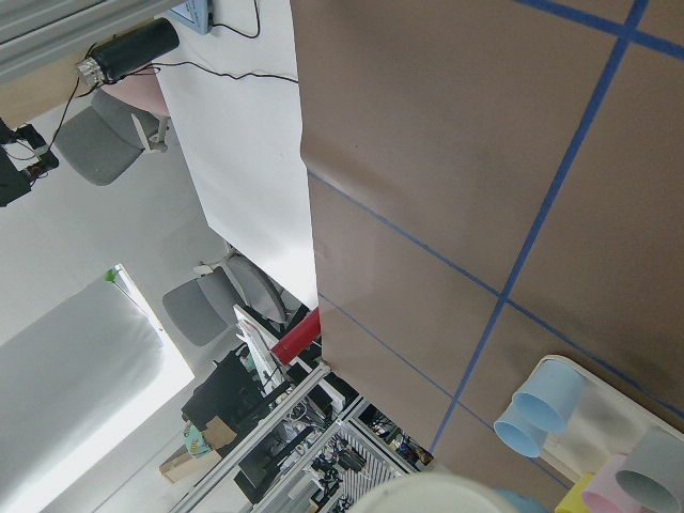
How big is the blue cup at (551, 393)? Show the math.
Real size ≈ 9.6 cm
Edges: (532, 422), (569, 367)
Size in the image = √((569 − 532)² + (422 − 367)²) = 66 px
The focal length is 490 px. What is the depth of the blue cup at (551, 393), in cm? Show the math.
Distance = focal length × real size ÷ size in the image = 490 × 9.6 ÷ 66 = 71.3 cm
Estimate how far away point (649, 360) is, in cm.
59.2
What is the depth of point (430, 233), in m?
0.740
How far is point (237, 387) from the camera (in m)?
2.250
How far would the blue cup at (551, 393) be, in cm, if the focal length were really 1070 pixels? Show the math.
Distance = focal length × real size ÷ size in the image = 1070 × 9.6 ÷ 66 = 155.6 cm
